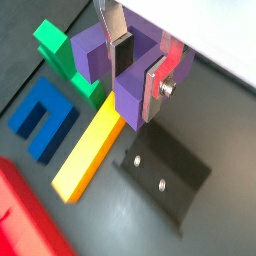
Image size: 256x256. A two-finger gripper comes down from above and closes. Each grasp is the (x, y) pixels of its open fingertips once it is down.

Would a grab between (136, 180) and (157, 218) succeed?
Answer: No

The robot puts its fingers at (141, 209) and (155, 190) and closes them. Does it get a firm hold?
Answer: Yes

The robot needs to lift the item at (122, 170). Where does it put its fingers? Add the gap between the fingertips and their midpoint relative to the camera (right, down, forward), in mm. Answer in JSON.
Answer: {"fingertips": [[139, 207], [151, 187]], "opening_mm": 30, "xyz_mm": [32, 80, 245]}

